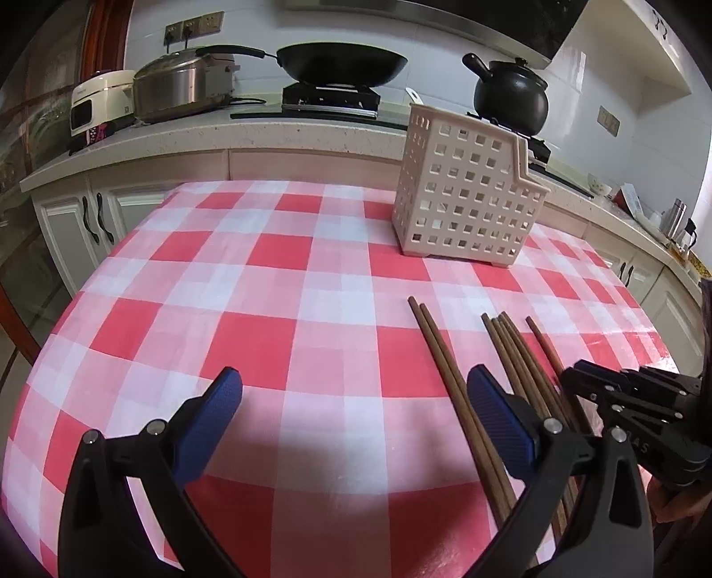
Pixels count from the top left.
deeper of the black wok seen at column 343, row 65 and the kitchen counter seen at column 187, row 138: The black wok.
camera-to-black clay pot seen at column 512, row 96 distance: 0.447 m.
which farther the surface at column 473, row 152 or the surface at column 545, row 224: The surface at column 545, row 224.
